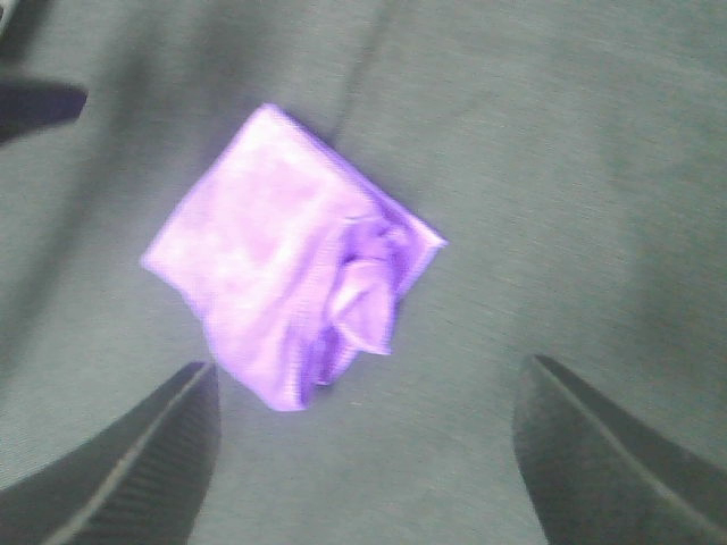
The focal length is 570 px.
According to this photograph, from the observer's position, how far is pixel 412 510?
343 mm

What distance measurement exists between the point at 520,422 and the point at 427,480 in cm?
24.9

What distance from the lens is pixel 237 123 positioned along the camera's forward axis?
0.41m

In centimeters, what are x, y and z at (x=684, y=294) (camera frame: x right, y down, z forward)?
(18.4, 2.4, 32.9)

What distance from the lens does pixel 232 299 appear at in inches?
14.54

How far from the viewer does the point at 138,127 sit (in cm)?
42.2

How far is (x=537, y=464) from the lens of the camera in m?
0.11

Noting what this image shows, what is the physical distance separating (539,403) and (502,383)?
246mm

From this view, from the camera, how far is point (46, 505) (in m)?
0.07

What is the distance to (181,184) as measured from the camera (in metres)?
0.41

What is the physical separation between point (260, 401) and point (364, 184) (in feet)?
0.52

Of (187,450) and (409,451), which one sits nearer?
(187,450)

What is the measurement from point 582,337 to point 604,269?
0.04m

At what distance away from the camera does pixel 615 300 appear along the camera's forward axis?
13.25 inches

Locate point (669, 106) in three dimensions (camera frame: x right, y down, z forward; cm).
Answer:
(18.4, -8.8, 34.5)

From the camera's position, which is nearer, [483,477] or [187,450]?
[187,450]

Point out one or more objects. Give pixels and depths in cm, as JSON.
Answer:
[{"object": "towel", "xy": [294, 262], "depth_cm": 36.3}]
